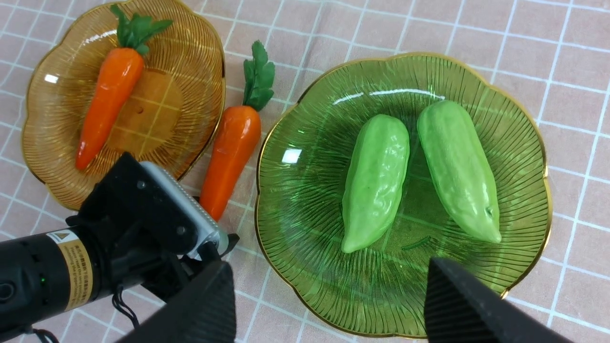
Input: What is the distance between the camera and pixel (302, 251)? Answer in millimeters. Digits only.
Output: 399
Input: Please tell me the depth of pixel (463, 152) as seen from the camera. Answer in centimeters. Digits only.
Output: 35
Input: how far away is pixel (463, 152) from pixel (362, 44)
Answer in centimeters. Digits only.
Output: 17
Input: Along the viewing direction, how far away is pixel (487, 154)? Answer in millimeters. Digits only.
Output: 375
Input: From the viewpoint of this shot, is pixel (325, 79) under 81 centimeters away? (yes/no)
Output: Yes.
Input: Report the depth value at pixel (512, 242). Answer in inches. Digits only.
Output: 14
